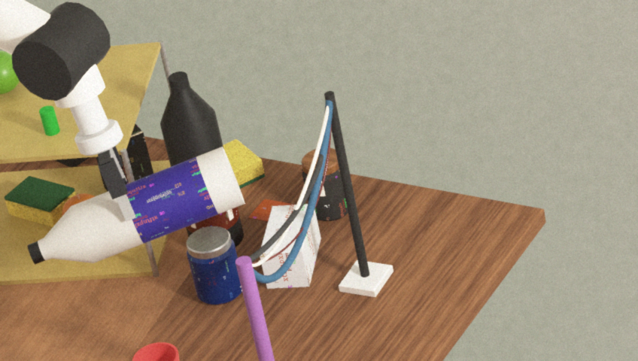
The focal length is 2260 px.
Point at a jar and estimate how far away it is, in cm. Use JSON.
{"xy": [214, 265], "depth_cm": 345.3}
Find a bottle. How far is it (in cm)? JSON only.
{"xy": [151, 207], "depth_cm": 319.8}
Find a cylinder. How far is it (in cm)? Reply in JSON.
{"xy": [49, 120], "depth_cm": 351.6}
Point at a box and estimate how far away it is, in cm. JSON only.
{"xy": [305, 255], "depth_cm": 348.8}
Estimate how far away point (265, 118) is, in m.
5.125
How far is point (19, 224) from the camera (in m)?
3.769
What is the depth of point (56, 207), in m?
3.735
